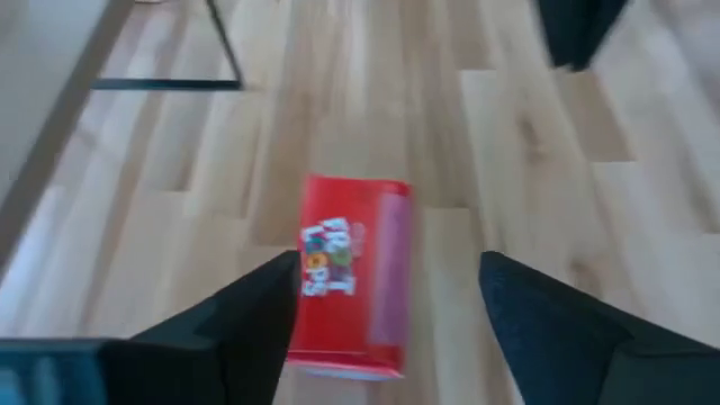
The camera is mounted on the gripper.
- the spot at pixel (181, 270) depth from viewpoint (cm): 25.3
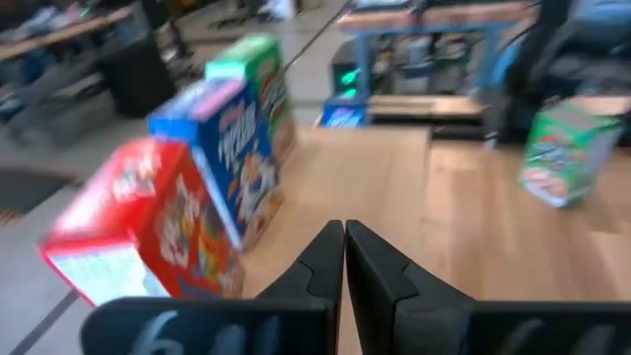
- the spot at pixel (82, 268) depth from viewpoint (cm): 13.0
